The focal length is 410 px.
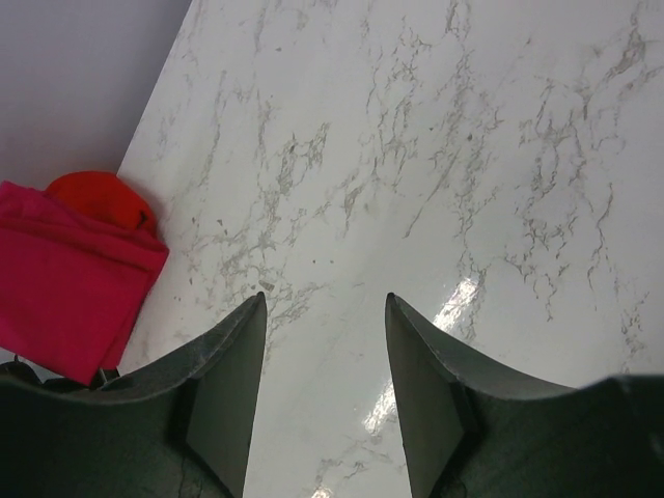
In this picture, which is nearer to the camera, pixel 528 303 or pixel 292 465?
pixel 528 303

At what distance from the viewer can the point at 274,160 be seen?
0.474 meters

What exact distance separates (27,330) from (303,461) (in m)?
0.430

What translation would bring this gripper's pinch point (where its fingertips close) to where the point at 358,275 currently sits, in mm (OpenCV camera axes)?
(28, 3, 225)

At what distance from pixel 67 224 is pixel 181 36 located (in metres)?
0.363

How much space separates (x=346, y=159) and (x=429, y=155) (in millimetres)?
90

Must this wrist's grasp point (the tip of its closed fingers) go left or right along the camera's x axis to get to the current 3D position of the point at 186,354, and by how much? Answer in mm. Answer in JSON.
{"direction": "left", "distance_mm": 31}

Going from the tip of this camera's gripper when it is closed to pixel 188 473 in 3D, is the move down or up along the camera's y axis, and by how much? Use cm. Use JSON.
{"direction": "down", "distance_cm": 1.8}

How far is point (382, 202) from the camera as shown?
1.215 feet

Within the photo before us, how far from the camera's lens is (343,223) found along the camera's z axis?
15.52 inches

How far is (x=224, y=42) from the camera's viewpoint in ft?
1.923

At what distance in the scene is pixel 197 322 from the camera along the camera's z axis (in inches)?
20.38

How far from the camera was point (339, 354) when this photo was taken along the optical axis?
0.373 metres

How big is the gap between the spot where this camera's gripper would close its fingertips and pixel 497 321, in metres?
0.191

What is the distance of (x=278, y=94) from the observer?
0.488 meters

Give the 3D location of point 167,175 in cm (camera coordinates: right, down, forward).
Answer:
(-25.2, -11.5, 62.6)

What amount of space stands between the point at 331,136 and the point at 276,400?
27.8 centimetres

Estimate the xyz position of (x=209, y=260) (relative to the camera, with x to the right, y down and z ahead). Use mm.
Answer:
(-156, 14, 523)

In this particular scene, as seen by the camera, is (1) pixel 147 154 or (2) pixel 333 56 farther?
(1) pixel 147 154

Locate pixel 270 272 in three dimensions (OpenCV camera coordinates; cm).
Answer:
(-6.6, 2.5, 44.8)

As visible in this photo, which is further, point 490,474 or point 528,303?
point 528,303

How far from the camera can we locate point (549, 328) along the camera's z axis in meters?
0.270

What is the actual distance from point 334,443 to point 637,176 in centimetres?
31.0

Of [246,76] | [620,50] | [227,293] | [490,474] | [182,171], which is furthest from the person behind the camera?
[182,171]

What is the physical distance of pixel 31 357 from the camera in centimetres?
56.1

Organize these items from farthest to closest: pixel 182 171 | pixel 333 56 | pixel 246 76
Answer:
pixel 182 171 → pixel 246 76 → pixel 333 56
